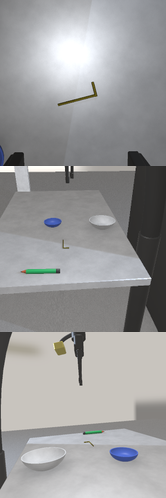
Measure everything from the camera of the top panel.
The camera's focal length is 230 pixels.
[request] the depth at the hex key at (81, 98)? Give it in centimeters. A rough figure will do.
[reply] About 38cm from the camera.
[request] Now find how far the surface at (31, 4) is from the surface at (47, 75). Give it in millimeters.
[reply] Estimated: 113mm.
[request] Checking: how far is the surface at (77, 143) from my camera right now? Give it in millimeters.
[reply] Approximately 403mm.
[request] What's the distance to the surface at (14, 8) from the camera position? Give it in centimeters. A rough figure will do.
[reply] About 35cm from the camera.
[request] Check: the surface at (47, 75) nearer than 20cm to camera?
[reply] Nope
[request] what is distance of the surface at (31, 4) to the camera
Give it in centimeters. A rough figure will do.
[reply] Somewhere near 35cm.
